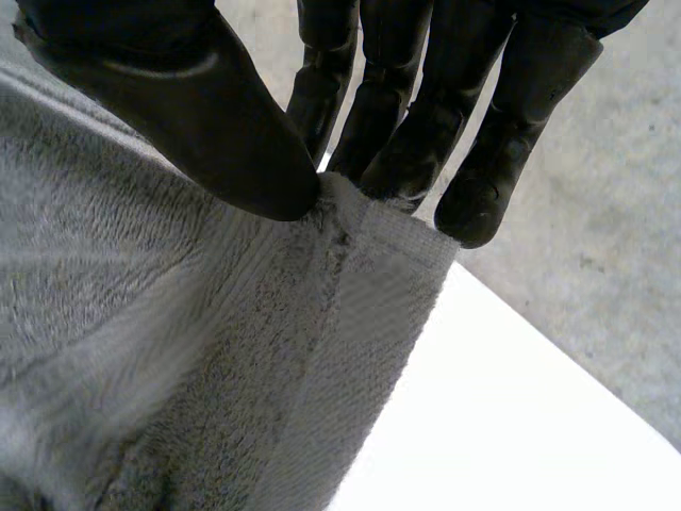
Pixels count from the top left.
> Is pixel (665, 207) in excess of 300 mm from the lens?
yes
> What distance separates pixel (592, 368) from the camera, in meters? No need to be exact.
0.53 m
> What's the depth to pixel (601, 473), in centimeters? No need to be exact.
41 cm
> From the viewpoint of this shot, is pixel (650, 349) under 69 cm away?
yes
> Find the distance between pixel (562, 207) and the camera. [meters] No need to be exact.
0.52 m
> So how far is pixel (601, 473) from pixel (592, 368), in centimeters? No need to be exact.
15 cm
